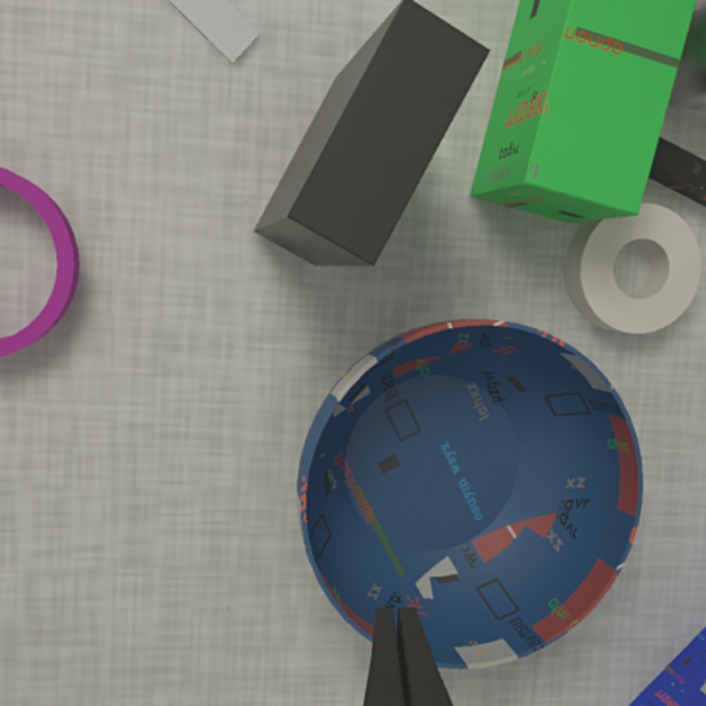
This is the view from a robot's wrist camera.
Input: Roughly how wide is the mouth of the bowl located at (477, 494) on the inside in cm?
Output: 16
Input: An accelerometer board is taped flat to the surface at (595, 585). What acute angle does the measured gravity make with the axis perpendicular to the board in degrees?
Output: 88
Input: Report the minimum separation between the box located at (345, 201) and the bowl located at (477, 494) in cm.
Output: 4
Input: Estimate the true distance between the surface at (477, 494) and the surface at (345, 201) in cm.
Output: 22
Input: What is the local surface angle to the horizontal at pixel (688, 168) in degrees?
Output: 0
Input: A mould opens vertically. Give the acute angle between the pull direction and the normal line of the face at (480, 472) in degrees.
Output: 0
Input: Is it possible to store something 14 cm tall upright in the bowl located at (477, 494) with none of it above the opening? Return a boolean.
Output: false
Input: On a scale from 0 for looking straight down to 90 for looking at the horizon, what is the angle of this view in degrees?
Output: 14
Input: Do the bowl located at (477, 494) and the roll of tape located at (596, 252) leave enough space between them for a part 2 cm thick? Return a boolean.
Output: true
